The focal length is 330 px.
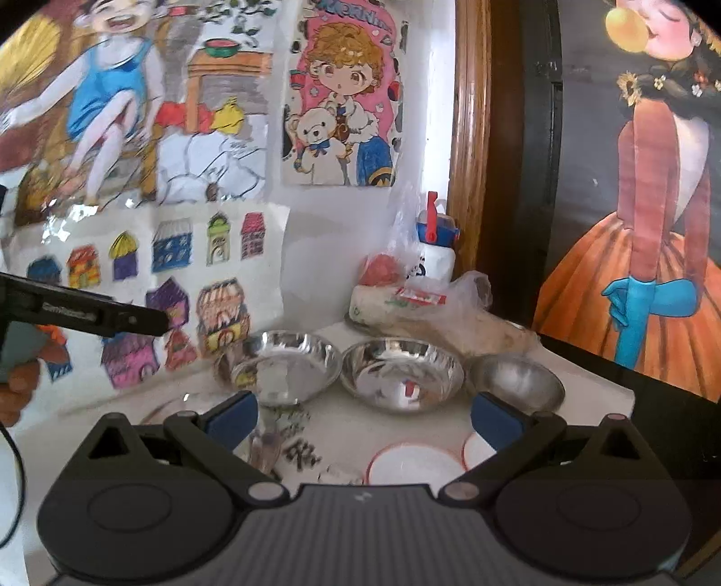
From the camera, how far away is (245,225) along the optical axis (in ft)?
1.38

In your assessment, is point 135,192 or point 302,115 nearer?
point 135,192

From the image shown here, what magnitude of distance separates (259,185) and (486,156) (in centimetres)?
42.3

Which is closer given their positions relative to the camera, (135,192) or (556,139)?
(135,192)

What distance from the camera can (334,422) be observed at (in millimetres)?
365

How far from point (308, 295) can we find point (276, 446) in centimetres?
27.8

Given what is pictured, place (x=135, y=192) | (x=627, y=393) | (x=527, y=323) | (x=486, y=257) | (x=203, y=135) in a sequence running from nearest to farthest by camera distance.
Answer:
(x=135, y=192) → (x=203, y=135) → (x=627, y=393) → (x=486, y=257) → (x=527, y=323)

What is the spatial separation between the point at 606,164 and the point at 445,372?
61.1 centimetres

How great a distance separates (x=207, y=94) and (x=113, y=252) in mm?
218

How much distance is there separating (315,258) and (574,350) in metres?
0.68

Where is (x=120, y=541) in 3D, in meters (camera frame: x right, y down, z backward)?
(-0.039, 0.037, -0.033)

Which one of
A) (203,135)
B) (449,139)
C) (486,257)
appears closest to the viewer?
(203,135)

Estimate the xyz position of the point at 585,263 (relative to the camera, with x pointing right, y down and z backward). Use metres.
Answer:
(0.526, -0.117, -0.662)

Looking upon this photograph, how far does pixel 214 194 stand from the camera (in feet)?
1.22

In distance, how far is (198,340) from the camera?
0.41m

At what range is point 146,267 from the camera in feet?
1.09

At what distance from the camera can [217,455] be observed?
0.213 feet

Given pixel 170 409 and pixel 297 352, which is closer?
pixel 170 409

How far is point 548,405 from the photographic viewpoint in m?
0.33

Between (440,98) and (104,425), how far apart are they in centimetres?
72.8

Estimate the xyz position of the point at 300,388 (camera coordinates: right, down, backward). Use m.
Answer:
(-0.078, 0.092, -0.399)

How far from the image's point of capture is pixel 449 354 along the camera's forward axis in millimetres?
466

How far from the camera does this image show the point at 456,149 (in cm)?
58.3
